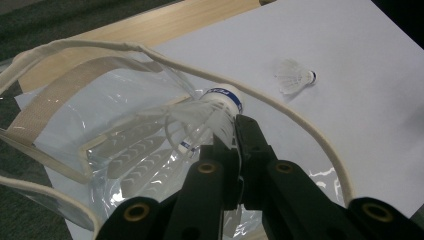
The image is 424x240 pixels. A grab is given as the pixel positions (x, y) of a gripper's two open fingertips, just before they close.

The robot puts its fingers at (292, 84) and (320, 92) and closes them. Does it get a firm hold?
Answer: No

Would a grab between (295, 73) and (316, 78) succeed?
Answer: Yes

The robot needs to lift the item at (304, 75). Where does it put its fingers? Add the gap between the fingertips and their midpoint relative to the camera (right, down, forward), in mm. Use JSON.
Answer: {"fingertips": [[292, 74], [319, 80]], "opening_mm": 59, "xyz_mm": [187, -85, 432]}

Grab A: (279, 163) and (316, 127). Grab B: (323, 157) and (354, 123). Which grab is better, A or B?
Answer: A

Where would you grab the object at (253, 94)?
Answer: [[264, 147], [313, 123]]

